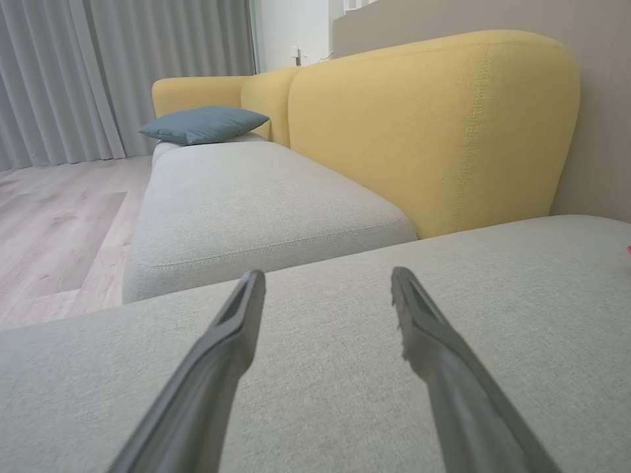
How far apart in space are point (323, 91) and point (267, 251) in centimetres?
76.9

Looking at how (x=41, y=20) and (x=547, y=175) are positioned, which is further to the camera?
(x=41, y=20)

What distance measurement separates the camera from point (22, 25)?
2611 millimetres

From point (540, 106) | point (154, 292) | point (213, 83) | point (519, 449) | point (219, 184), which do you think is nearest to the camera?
point (519, 449)

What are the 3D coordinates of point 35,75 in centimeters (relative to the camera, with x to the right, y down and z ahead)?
(-240.3, -138.2, 276.3)

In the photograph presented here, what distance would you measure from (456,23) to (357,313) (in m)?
0.983

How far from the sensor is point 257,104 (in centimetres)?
197.7

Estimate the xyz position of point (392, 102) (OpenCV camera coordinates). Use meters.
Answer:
(0.179, -0.310, 0.748)

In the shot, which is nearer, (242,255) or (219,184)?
(242,255)

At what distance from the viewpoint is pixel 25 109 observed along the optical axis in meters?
2.829

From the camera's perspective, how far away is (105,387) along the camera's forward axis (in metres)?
0.237

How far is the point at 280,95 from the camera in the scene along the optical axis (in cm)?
156.8

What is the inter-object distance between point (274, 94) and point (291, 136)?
0.291 m

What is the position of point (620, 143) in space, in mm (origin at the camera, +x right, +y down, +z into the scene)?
(593, -183, 591)

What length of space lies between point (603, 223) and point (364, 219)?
0.423 metres

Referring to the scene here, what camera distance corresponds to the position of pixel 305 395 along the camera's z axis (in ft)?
0.719

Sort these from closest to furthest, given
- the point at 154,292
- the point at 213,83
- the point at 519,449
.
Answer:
the point at 519,449, the point at 154,292, the point at 213,83

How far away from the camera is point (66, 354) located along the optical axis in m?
0.279

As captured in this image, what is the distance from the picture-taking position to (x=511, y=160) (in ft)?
1.948

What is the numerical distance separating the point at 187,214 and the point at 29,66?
3330 millimetres

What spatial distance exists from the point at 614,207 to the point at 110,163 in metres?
3.504

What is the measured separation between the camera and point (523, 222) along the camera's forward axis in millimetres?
556

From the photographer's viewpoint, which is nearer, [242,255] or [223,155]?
[242,255]
